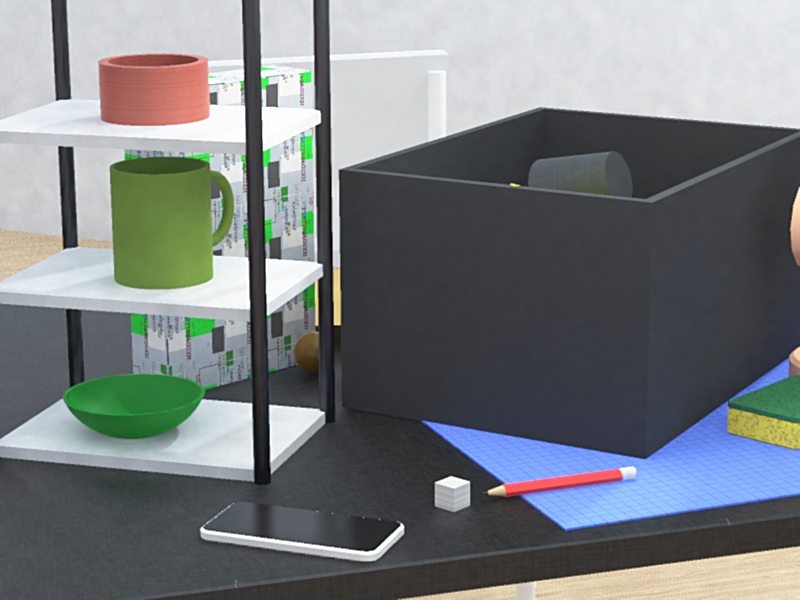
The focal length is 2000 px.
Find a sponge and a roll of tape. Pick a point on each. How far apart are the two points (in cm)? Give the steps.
Sponge: at (768, 414), depth: about 170.8 cm
Roll of tape: at (154, 89), depth: about 163.4 cm
Difference across the image: about 58.2 cm
Depth difference = 170.8 - 163.4 = 7.4 cm
Distance = sqrt(difference across the image^2 + depth difference^2) = sqrt(58.2^2 + 7.4^2) = 58.7 cm
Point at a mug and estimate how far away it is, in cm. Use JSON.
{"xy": [165, 221], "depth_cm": 165.0}
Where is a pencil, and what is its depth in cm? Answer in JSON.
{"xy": [564, 482], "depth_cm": 160.4}
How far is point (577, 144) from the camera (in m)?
2.080
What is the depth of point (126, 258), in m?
1.667
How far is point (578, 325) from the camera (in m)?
1.682
